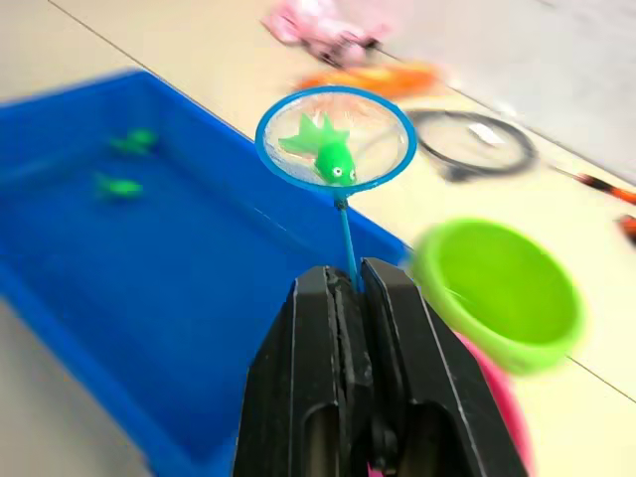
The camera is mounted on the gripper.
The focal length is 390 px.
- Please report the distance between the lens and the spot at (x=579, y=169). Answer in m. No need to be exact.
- around 0.54 m
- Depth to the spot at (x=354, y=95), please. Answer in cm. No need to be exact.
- around 20 cm
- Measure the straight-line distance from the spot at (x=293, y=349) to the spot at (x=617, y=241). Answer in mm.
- around 524 mm
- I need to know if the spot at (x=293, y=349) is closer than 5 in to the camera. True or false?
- true
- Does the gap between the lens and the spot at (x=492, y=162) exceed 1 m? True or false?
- false
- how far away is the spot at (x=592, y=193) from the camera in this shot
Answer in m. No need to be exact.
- around 0.51 m
